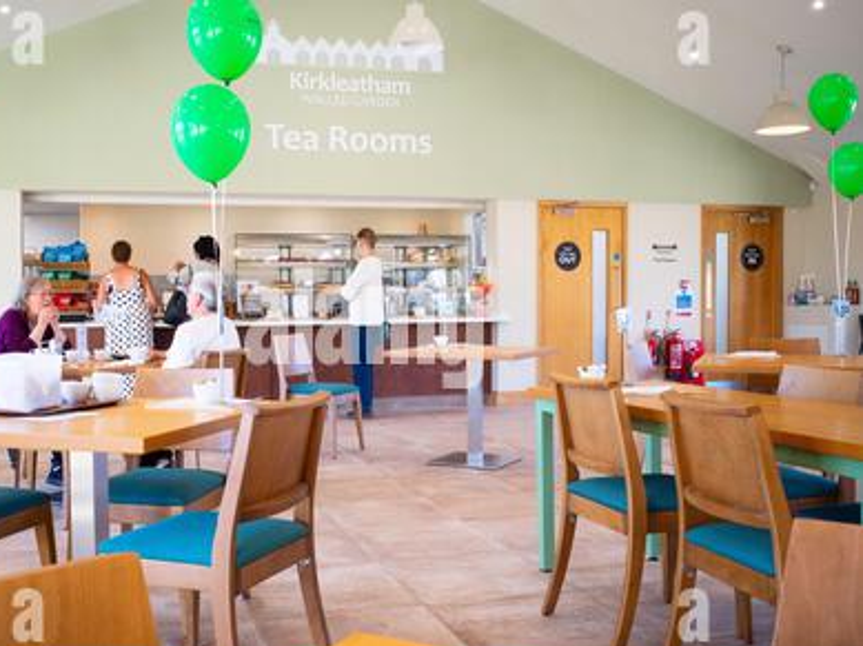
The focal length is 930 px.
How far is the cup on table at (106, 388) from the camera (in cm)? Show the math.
Edges: (91, 386), (123, 386)
Physical size ≈ 11.1 cm
Size in the image = 123 − 91 = 32 px
Depth = focal length × physical size / size in the image = 930 × 11.1 / 32 = 322.6 cm
